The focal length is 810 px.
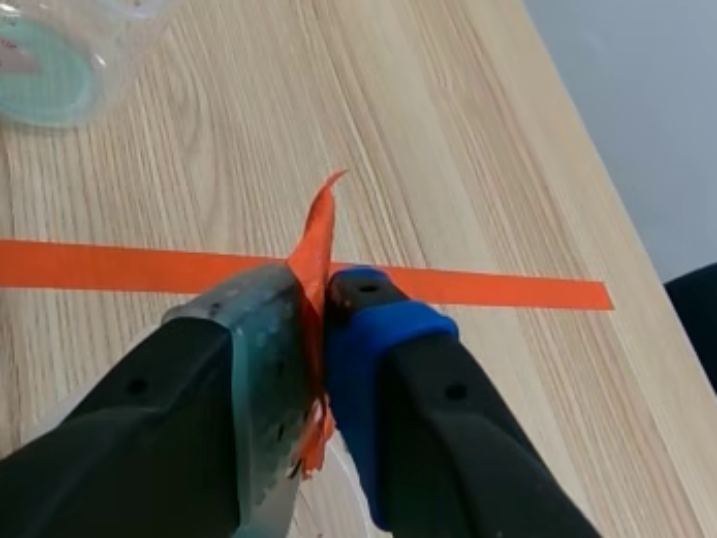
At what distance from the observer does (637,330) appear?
0.48 m

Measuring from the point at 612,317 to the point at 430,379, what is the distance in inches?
15.92

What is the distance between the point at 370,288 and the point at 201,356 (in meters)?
0.03

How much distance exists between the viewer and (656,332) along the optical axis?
19.30 inches

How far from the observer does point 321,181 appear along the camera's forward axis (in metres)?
0.40

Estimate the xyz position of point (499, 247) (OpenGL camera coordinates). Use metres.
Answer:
(0.079, 0.012, -0.451)

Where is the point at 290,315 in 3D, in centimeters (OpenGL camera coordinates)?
(-1.0, -0.7, -12.1)

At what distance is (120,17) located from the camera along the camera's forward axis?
10.72 inches

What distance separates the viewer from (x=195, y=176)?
0.36m

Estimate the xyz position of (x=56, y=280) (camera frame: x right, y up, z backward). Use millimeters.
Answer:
(-110, -4, -300)

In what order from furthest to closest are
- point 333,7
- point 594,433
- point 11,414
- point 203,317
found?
point 333,7 > point 594,433 > point 11,414 > point 203,317

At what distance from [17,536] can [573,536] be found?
47 mm

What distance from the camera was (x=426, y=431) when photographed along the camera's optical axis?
88 millimetres

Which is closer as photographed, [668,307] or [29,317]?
[29,317]

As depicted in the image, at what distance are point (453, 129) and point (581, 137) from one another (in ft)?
0.43

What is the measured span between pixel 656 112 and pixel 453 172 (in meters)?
0.61

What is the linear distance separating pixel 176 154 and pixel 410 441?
291 millimetres

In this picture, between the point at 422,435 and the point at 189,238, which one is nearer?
the point at 422,435

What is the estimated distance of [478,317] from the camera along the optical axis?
411 mm

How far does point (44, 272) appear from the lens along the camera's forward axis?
0.30 meters

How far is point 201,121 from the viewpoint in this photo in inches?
15.06

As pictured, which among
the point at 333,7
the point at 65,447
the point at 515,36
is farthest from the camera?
the point at 515,36

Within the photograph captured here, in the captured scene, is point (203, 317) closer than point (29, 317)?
Yes
